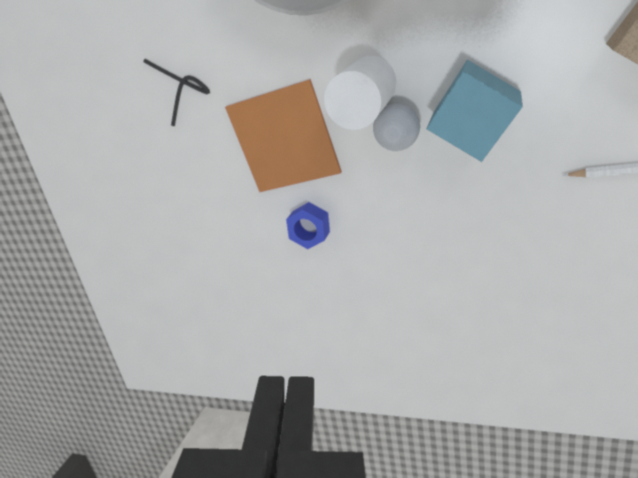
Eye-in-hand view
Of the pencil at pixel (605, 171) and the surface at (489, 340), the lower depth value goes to the pencil at pixel (605, 171).
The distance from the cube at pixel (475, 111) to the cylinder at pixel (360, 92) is 0.09 m.
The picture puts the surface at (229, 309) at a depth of 0.63 m.
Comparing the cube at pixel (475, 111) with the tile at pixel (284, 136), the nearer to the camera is the cube.
